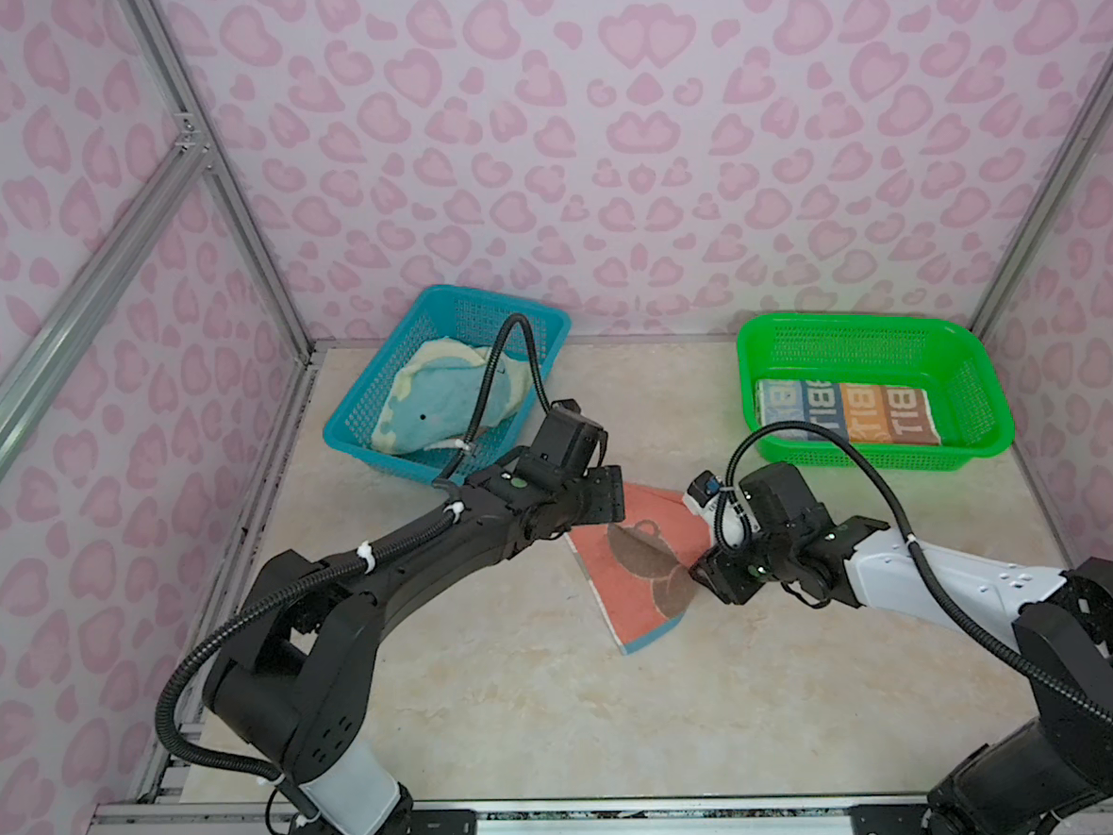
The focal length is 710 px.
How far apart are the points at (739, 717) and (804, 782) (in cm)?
9.4
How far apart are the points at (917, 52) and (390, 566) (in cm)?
88.5
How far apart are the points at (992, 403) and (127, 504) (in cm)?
115.8
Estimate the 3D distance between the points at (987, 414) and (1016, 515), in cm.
15.1
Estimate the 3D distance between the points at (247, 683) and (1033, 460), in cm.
113.3
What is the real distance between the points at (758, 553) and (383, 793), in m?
0.436
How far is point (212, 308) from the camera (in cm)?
101.4
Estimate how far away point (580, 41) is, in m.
0.894
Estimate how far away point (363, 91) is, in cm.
92.9
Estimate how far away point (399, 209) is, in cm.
107.1
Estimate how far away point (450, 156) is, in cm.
100.9
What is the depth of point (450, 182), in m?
1.038
